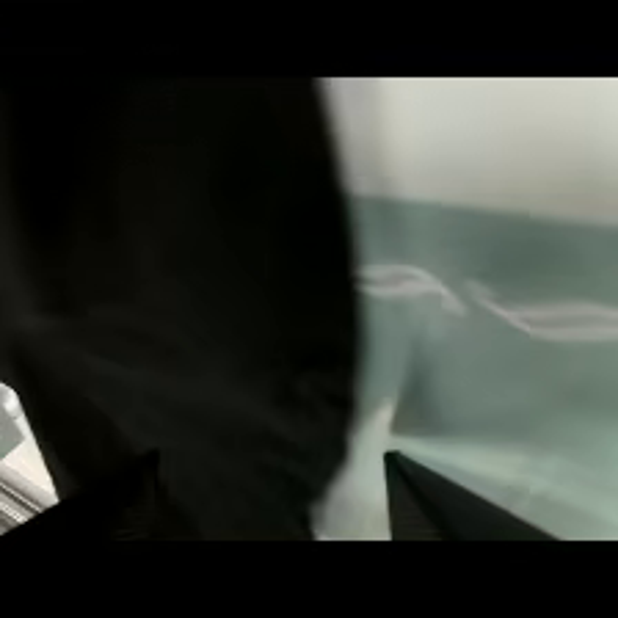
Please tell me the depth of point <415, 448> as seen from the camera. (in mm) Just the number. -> 173
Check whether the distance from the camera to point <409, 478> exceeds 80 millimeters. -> Yes
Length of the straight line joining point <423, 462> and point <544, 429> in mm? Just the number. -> 38
